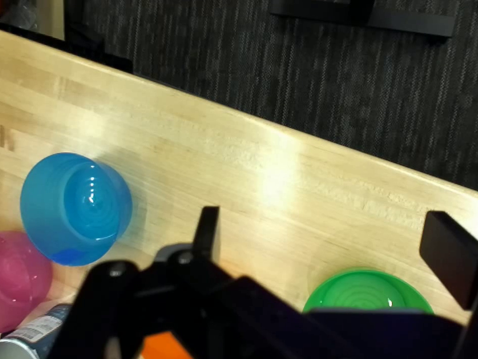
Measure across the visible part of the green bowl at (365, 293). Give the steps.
Actual size ~ 9.7 cm
Edges: (314, 290), (418, 291)
Apparent size = sqrt((418 - 314)**2 + (291 - 290)**2) = 104 px
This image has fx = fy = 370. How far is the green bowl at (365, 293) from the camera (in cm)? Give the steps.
Distance = focal length * actual size / apparent size = 370 * 9.7 / 104 = 34.5 cm
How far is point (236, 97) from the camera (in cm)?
121.5
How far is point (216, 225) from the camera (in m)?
0.137
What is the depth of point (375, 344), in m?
0.084
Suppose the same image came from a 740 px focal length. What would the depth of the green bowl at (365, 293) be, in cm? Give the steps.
Distance = focal length * actual size / apparent size = 740 * 9.7 / 104 = 69.0 cm
